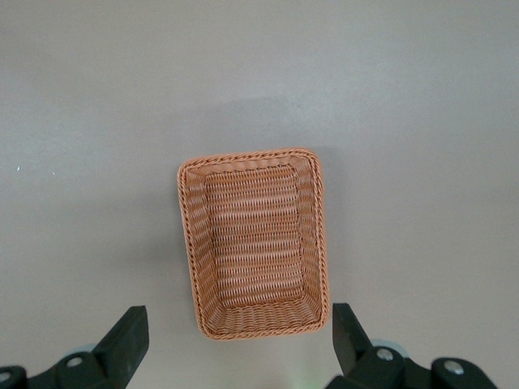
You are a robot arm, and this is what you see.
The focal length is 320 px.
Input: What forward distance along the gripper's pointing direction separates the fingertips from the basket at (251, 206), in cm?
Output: Around 43.4 cm forward.
